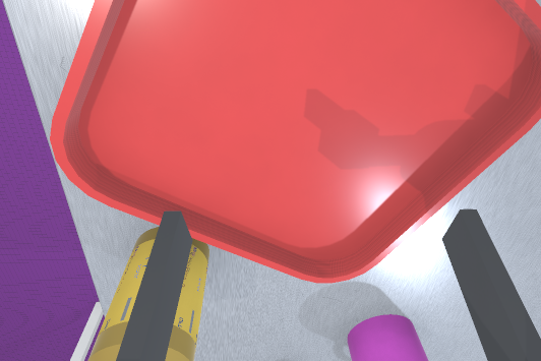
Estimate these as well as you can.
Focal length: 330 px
Question: The tray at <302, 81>: nearer than 8 cm to the end effector's fingertips?
[A] Yes [B] No
Answer: [B] No

Question: how far r the fingers from the bottle at <182, 325>
[A] 17.0 cm [B] 31.0 cm
Answer: [A] 17.0 cm

Question: State the lateral offset of the spot at <225, 29> with respect to the gripper tips.
[A] right by 5.0 cm [B] left by 5.0 cm
Answer: [B] left by 5.0 cm

Question: Compute the distance along the gripper's forward axis from the finger tips to the spot at <225, 29>.
[A] 13.9 cm [B] 21.7 cm [C] 33.9 cm
Answer: [A] 13.9 cm

